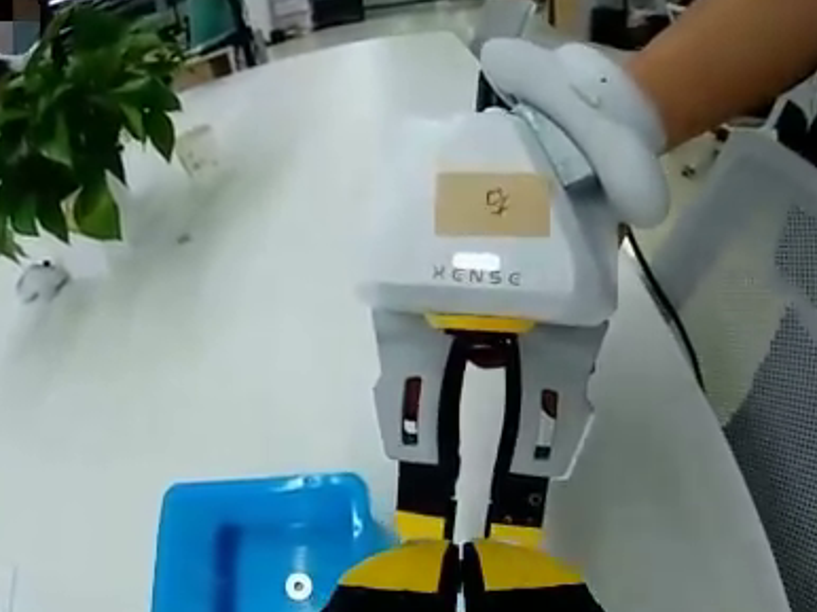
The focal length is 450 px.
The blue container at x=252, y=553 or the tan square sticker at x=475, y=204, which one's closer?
The tan square sticker.
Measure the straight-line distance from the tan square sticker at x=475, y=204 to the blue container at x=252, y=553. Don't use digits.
Two hundred forty-two millimetres.
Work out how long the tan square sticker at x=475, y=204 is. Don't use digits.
Twenty-four millimetres.
